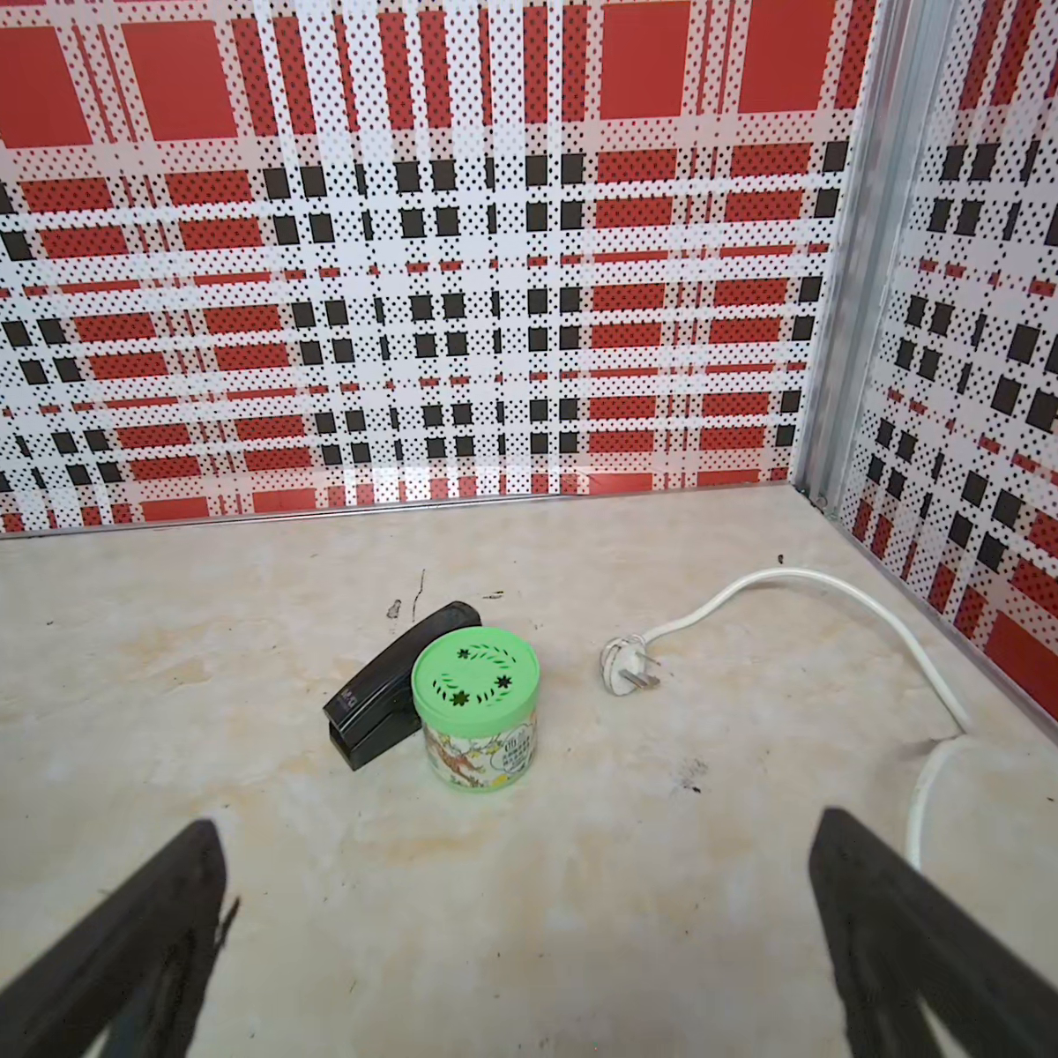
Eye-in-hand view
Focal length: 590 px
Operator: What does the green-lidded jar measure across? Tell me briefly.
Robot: 5.9 cm
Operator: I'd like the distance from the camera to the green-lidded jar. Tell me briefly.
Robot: Roughly 31.8 cm.
